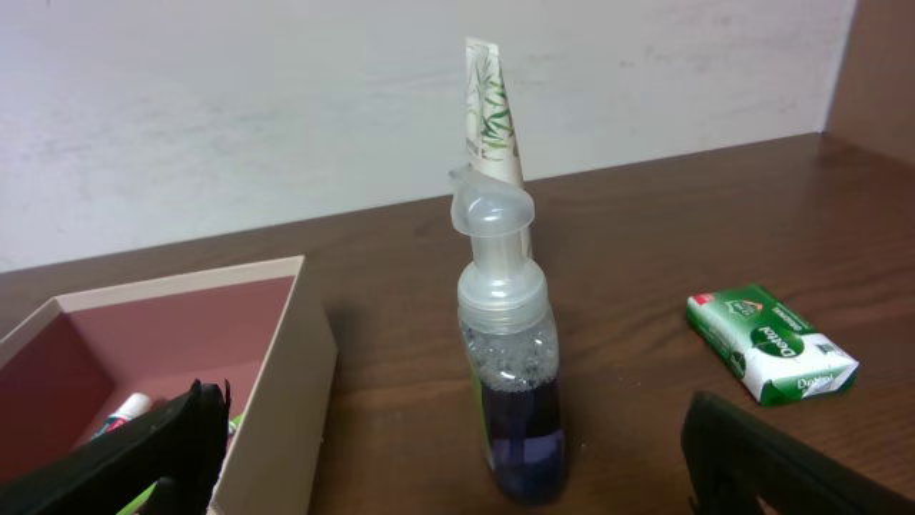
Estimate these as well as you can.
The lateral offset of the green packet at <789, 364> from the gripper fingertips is 19.8 cm right.
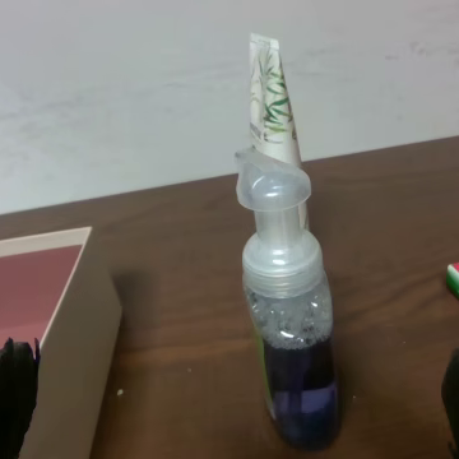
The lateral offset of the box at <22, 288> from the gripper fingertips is 18.6 cm left.
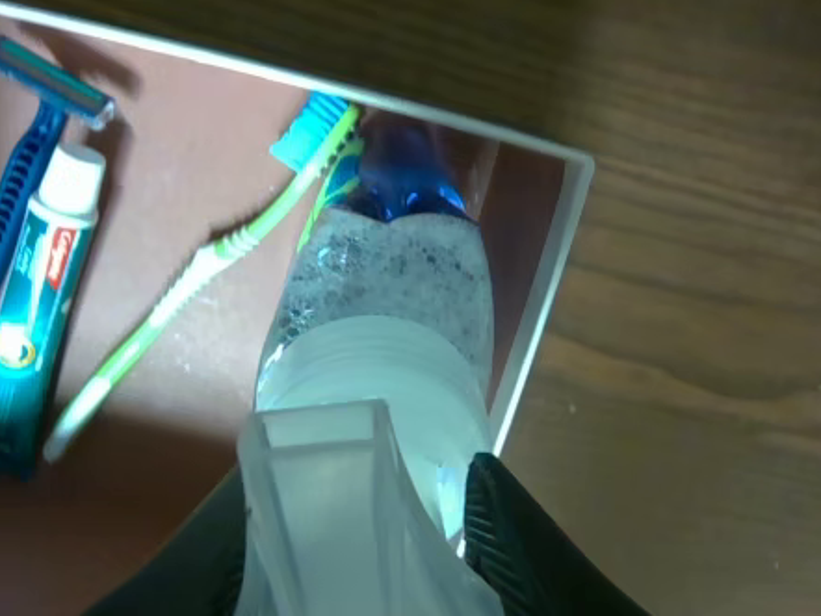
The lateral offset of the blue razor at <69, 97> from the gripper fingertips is 9.5 cm left.
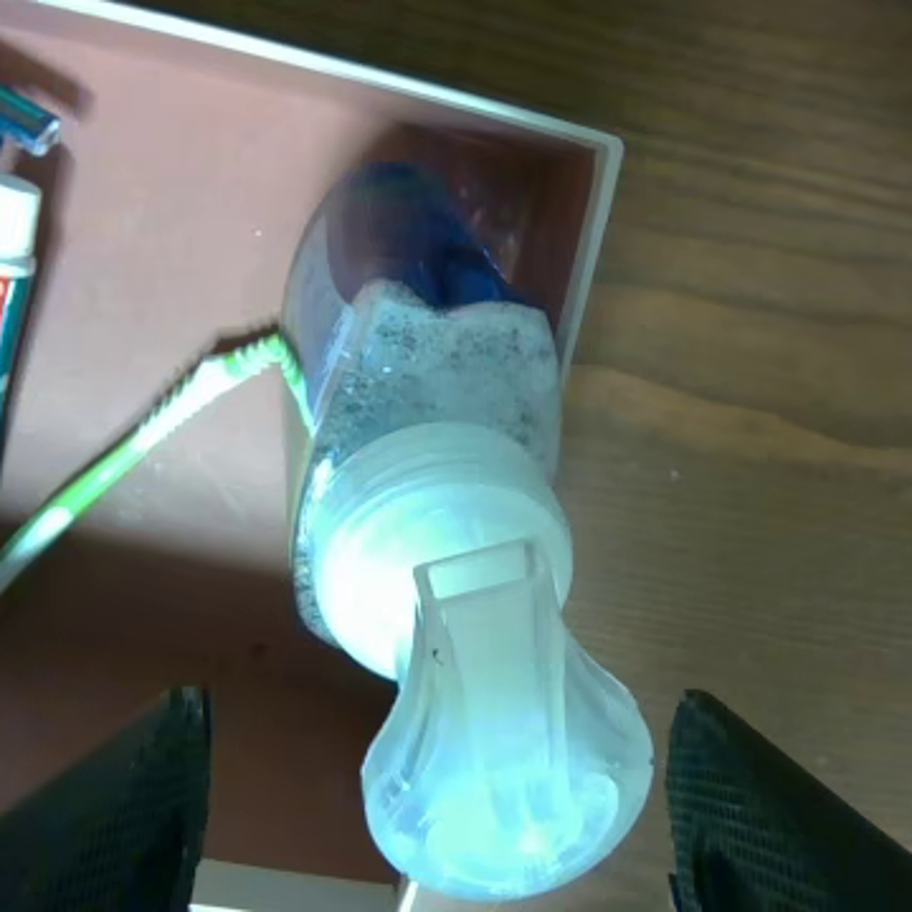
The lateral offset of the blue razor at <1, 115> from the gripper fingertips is 10.8 cm left.
